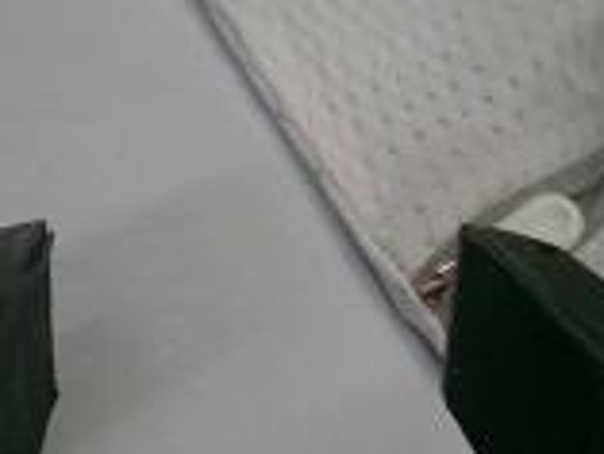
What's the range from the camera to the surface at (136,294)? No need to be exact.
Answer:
That's 0.13m.
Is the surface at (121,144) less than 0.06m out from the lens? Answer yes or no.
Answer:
no
